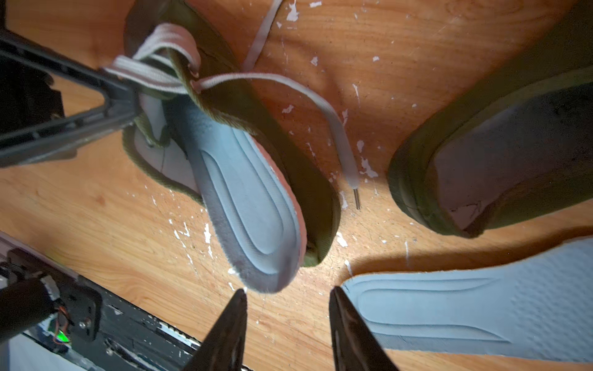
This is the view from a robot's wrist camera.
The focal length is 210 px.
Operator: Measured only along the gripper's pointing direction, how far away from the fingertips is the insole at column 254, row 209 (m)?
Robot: 0.050
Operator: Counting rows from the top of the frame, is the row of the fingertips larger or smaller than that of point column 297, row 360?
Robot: smaller
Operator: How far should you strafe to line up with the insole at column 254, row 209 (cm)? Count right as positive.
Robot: -2.4
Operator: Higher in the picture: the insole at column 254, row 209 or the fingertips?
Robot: the insole at column 254, row 209
